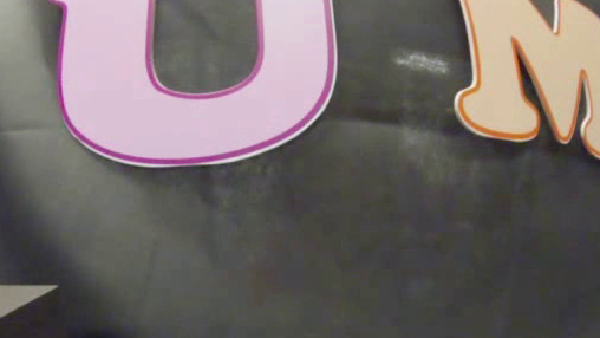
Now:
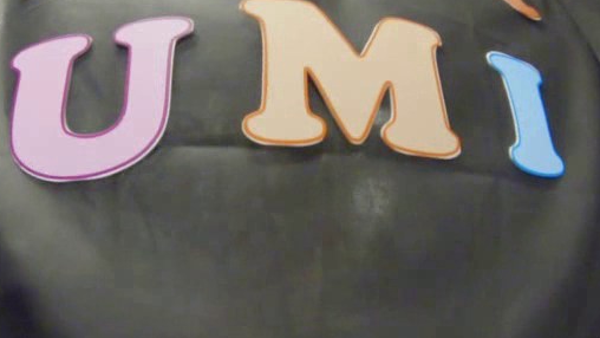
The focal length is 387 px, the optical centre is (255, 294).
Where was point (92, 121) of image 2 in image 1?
[205, 72]
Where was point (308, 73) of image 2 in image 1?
[516, 46]
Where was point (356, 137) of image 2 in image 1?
[563, 135]
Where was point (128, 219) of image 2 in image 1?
[276, 228]
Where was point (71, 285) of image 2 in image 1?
[188, 320]
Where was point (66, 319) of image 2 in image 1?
out of view
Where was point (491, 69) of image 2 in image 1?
out of view
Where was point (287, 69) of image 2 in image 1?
[493, 36]
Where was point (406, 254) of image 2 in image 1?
[586, 277]
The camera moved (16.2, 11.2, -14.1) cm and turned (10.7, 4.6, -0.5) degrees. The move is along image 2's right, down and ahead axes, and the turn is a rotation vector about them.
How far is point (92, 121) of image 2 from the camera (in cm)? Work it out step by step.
In image 1: (205, 72)
Lens distortion: too large to triangulate
Estimated depth ~ 46.5 cm
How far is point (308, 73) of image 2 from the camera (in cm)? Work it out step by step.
In image 1: (516, 46)
Lens distortion: too large to triangulate
Estimated depth ~ 44.0 cm
